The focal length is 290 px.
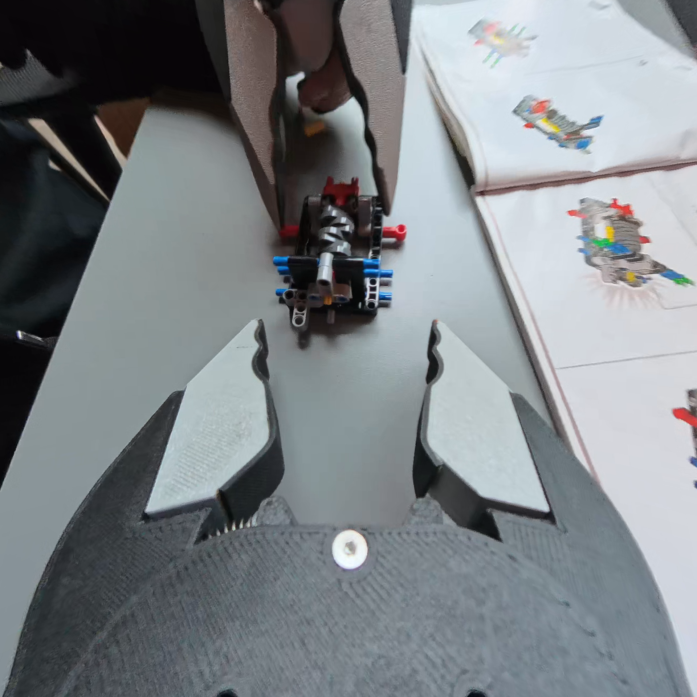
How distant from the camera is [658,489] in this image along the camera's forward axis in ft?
0.432

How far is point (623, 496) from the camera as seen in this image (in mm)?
132

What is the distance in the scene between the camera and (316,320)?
182 mm

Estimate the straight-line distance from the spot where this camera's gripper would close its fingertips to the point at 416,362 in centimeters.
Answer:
4.7

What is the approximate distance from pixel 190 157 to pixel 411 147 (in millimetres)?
184

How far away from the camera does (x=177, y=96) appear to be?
282 mm

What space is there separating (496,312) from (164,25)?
35.9 cm

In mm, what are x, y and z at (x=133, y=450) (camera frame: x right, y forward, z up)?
(-52, 71, -25)

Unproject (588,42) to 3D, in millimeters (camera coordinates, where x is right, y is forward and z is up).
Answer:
(213, 259, 271)

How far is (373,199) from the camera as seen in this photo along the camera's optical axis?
19.9 cm

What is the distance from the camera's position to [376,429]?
0.507 feet

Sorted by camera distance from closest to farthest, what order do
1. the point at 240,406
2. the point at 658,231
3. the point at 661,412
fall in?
the point at 240,406 < the point at 661,412 < the point at 658,231

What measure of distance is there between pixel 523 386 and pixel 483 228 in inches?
4.27

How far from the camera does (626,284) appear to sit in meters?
0.170

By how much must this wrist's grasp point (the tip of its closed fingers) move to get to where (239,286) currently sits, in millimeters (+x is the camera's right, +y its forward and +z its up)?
(-72, 42, 28)

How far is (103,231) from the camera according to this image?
223 mm

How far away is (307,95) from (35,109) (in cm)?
34.9

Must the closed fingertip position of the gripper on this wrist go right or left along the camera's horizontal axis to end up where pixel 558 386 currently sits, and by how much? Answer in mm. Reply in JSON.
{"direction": "right", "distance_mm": 110}

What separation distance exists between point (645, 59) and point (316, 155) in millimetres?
283

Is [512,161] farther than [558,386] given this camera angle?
Yes

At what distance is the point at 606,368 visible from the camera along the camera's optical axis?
154 millimetres

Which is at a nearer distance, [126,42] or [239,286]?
[239,286]

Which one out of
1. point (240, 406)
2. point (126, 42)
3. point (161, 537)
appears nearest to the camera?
point (161, 537)

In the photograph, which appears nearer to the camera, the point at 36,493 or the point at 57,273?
the point at 36,493

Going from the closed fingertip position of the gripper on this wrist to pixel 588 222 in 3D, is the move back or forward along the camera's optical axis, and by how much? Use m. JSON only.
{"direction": "forward", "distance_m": 0.035}

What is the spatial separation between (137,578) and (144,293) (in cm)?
19.7

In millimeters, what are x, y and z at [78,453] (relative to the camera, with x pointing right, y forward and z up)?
(-149, 161, -58)
